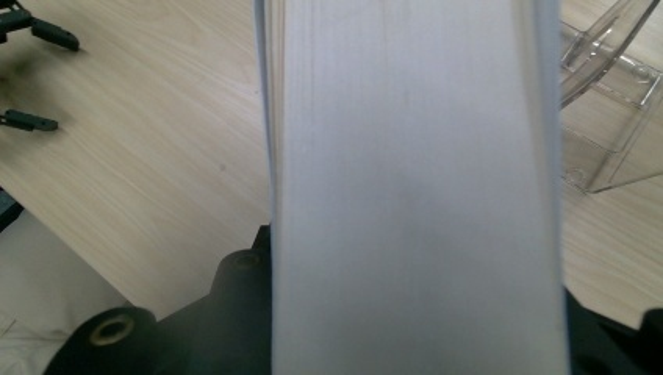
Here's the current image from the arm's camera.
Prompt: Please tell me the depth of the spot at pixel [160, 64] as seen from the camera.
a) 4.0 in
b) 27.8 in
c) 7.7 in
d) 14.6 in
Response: d

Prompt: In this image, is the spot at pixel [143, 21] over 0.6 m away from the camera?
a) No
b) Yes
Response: a

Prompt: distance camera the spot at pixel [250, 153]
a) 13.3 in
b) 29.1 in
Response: a

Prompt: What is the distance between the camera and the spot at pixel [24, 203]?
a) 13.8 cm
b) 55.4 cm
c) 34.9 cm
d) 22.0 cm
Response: c

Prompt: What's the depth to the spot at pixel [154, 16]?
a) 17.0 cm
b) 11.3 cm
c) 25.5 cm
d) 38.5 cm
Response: d

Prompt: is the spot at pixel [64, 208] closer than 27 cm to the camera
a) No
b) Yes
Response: a

